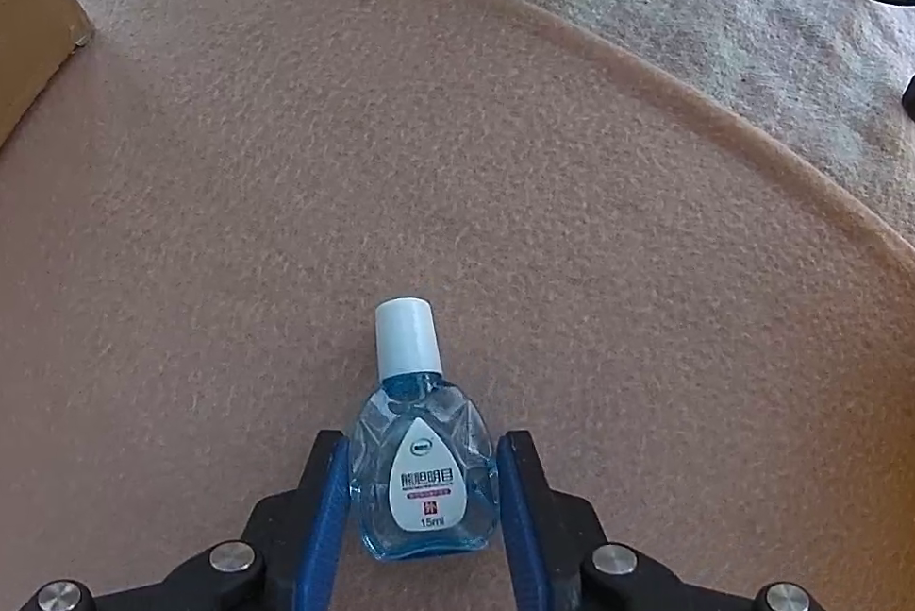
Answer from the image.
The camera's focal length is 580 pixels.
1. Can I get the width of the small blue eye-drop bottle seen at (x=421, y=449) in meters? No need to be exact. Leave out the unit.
0.03
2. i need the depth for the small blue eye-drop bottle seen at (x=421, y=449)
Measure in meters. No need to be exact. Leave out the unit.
0.11
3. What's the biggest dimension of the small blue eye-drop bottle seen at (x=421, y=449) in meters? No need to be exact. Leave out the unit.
0.05
